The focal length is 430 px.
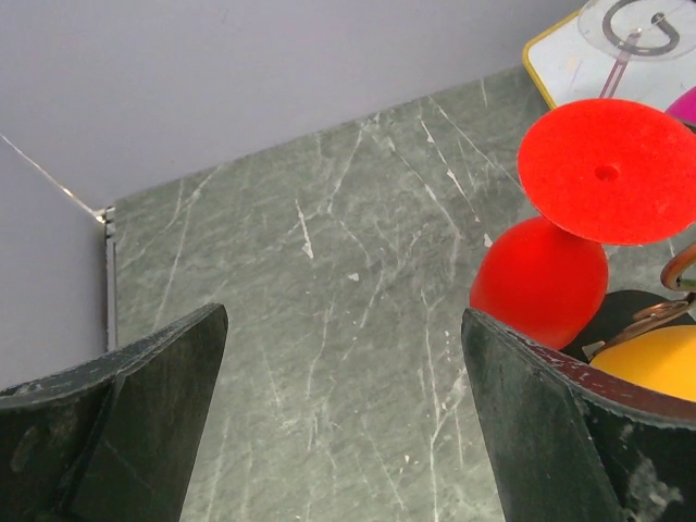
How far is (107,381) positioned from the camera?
8.3 centimetres

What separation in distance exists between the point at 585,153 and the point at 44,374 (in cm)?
54.6

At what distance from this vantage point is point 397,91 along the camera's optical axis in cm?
66.6

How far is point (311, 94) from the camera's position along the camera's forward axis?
2.041 feet

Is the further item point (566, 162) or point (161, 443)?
point (566, 162)

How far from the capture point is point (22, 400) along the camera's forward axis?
6.7 centimetres

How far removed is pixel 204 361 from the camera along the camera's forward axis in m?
0.129

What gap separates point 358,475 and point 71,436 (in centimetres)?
42.3

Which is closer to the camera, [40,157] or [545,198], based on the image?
[545,198]

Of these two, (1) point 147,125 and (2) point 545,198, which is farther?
(1) point 147,125

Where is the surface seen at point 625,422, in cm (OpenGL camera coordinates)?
(4.1, -2.3, -6.1)

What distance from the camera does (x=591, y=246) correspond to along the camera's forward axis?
23.2 centimetres

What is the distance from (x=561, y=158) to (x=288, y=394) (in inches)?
15.65

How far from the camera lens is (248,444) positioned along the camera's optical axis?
18.56 inches

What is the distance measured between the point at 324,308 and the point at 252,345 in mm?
99

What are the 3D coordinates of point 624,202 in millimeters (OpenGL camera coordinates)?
(114, 25, -173)

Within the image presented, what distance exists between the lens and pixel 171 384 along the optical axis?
0.345ft

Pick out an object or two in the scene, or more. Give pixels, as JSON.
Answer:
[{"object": "red glass", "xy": [604, 175]}]
